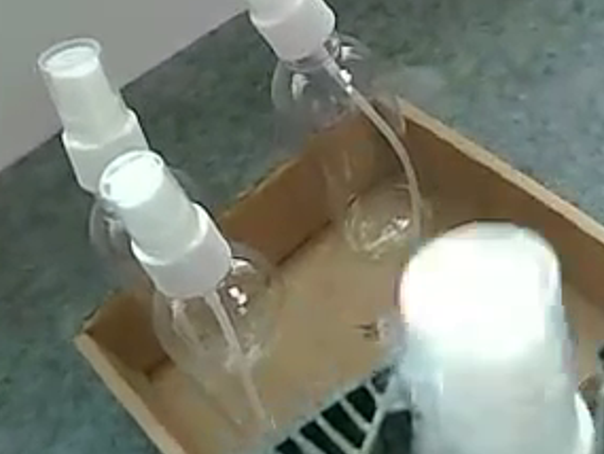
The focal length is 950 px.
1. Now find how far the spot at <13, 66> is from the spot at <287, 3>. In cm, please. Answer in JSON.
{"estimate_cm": 21.5}
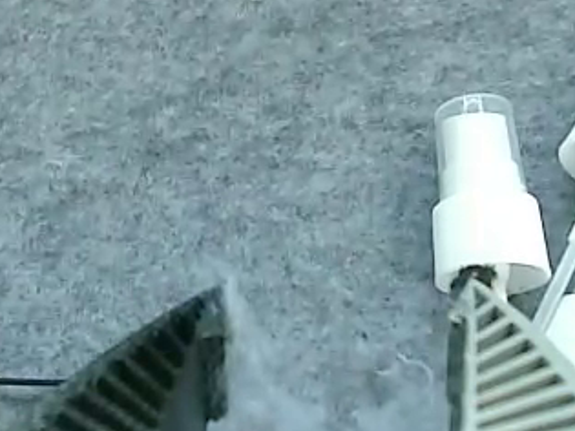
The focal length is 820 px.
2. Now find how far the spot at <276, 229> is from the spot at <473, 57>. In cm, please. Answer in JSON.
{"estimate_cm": 6.3}
